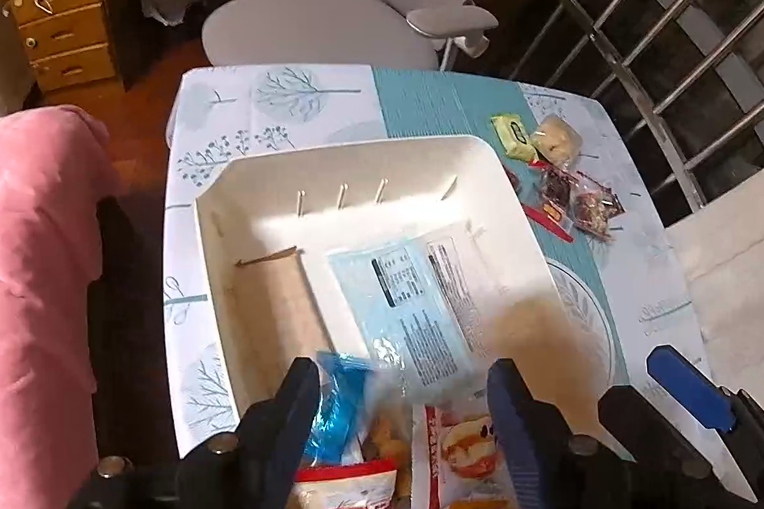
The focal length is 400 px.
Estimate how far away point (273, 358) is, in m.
0.284
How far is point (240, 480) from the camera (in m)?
0.068
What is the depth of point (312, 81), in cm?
42.3
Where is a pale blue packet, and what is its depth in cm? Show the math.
Location: (392, 289)
Edge pixels: (372, 249), (441, 398)
Size in the image = √((441 − 372)² + (398 − 249)²) = 164 px
Actual size ≈ 13.2 cm
Depth = focal length × actual size / size in the image = 400 × 13.2 / 164 = 32.2 cm
